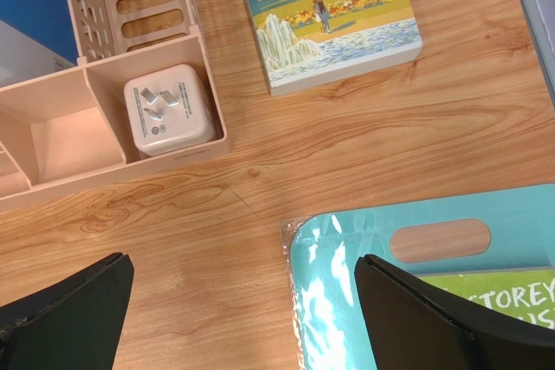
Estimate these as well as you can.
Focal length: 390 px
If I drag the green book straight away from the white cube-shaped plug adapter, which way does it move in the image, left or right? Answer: right
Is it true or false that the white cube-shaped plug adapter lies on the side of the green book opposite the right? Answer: true
